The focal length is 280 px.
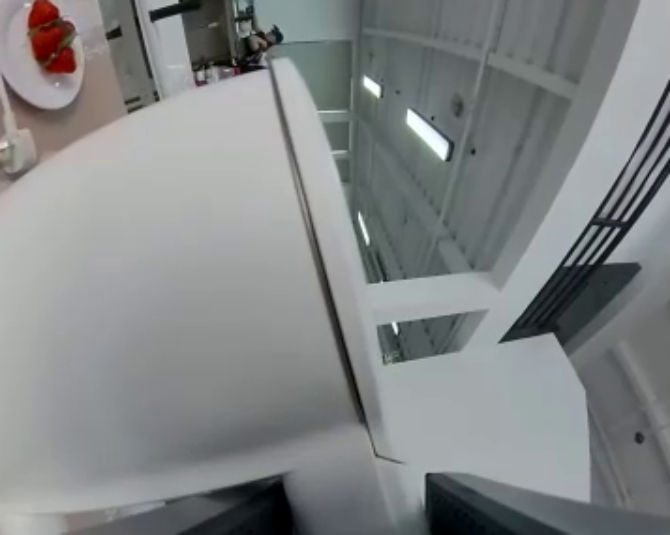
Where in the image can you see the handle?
(359,522)

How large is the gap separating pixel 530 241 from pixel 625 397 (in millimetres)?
4715

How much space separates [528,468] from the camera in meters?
1.838

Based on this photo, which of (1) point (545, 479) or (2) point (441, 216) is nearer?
(1) point (545, 479)

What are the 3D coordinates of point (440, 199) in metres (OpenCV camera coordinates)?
(1.276, -0.877, 3.453)

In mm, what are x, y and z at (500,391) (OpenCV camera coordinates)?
(1697, 1202, 2406)

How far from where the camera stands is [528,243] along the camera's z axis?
170.9 cm

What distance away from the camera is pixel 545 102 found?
167.0 centimetres

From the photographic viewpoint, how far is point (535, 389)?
94.33 inches

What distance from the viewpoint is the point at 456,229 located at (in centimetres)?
311.2

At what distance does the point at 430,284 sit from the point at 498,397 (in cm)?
150.3

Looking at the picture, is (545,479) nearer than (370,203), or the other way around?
(545,479)

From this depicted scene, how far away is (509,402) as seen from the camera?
231.7cm

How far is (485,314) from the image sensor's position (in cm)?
226.9

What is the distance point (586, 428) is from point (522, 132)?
9.916 ft

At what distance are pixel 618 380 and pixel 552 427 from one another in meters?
3.184

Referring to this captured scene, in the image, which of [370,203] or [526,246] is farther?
[370,203]

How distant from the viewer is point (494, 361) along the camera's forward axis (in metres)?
2.654
